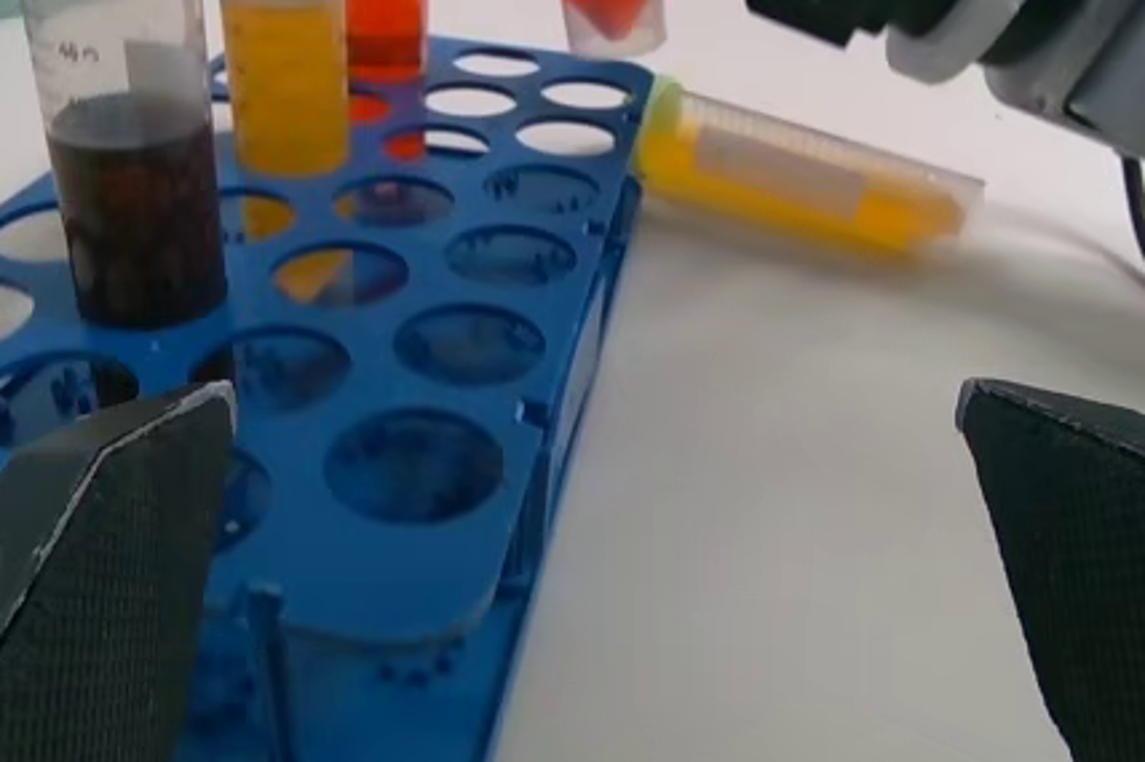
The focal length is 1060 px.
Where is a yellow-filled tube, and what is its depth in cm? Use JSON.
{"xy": [737, 164], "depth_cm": 34.3}
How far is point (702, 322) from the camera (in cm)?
29.3
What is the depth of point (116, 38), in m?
0.170
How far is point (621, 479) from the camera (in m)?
0.236
